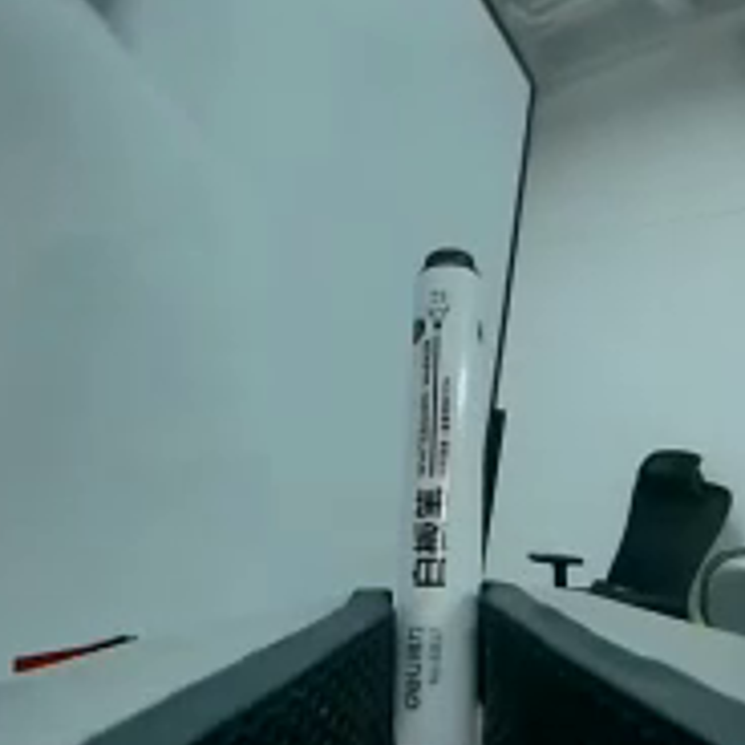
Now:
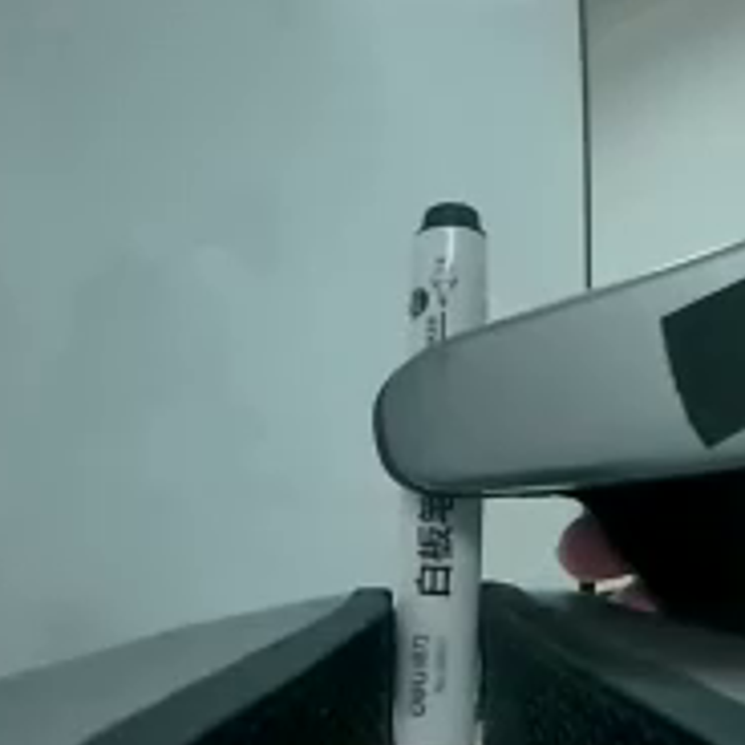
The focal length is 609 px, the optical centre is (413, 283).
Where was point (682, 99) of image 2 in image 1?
[653, 151]
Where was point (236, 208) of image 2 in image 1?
[196, 320]
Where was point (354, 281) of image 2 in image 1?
[275, 359]
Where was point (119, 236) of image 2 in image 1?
[123, 345]
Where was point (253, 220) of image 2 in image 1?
[206, 326]
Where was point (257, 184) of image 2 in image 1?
[211, 302]
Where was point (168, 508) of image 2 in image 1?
[139, 501]
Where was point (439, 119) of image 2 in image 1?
[360, 231]
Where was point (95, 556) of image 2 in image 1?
[95, 526]
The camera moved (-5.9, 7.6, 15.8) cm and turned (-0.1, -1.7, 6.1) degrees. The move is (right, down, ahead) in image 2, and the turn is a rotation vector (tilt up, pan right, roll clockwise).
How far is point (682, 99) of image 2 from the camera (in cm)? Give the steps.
Same point in image 1: (653, 151)
Lens distortion: too large to triangulate
Estimated depth ~ 250.4 cm
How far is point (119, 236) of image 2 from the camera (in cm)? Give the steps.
Same point in image 1: (123, 345)
Lens distortion: too large to triangulate
Estimated depth ~ 21.5 cm
